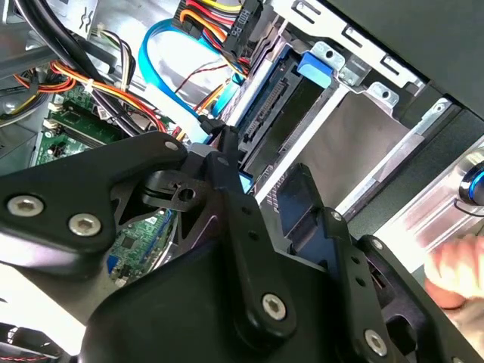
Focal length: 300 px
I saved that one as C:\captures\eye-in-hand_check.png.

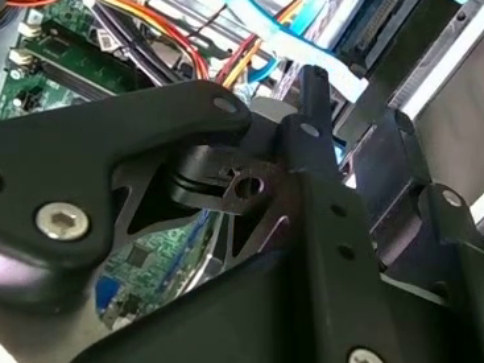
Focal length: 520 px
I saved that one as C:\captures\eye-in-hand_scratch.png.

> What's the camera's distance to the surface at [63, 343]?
7.0 centimeters
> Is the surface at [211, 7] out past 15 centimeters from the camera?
yep
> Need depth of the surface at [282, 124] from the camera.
11.9 centimeters
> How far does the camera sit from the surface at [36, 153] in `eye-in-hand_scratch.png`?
8.0 centimeters
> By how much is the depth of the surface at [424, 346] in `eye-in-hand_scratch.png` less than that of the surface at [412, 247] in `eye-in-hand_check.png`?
33.8 centimeters
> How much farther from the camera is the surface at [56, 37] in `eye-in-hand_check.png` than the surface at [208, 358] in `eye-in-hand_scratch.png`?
11.8 centimeters
